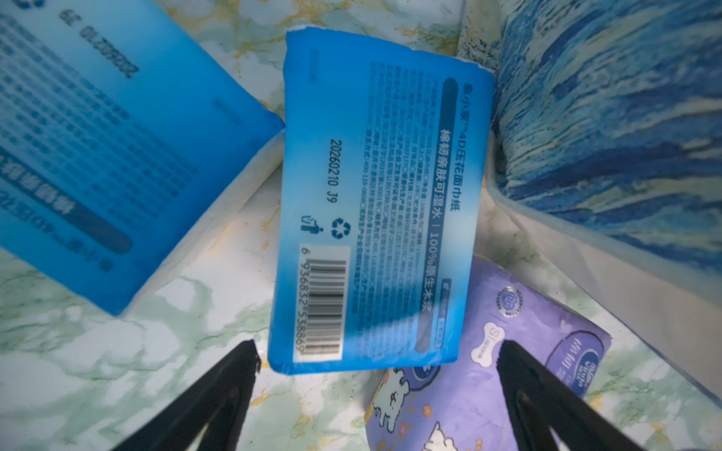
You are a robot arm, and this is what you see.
[request] How much does the blue pack seen at <389, 108> measure along its longest side?
[reply] 4.7 inches
[request] Set the gripper width for the blue pack seen at <389, 108>: how wide is it?
[reply] 3.1 inches
[request] Which is closer: the lilac pack seen at <437, 407>, the blue pack seen at <389, 108>?
[reply] the blue pack
